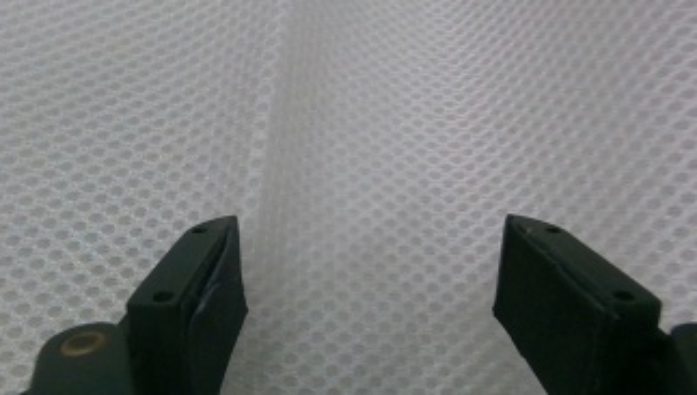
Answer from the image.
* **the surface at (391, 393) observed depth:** 0.130 m
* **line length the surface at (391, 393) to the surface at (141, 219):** 0.096 m
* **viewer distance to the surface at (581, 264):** 0.078 m
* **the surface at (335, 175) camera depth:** 0.162 m
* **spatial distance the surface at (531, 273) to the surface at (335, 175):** 0.087 m
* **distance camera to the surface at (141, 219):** 0.151 m
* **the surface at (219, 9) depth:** 0.196 m
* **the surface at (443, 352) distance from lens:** 0.137 m
